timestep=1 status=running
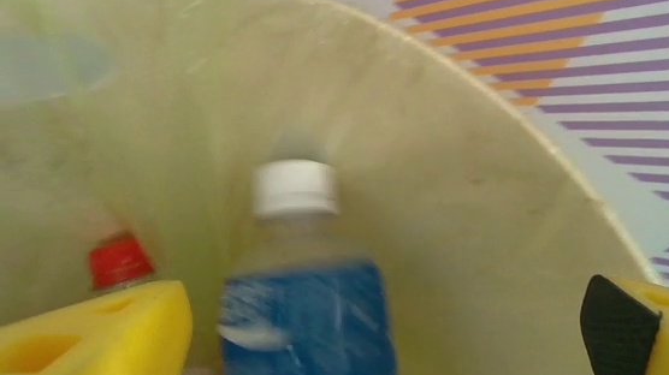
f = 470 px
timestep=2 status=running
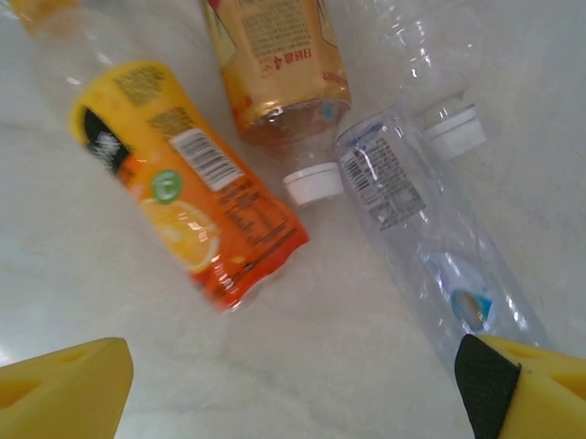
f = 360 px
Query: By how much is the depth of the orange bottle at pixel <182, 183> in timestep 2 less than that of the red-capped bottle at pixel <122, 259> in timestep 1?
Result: 6.2 centimeters
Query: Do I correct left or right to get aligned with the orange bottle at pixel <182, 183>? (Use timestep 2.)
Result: left
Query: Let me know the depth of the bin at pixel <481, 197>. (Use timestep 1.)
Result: approximately 15.8 centimeters
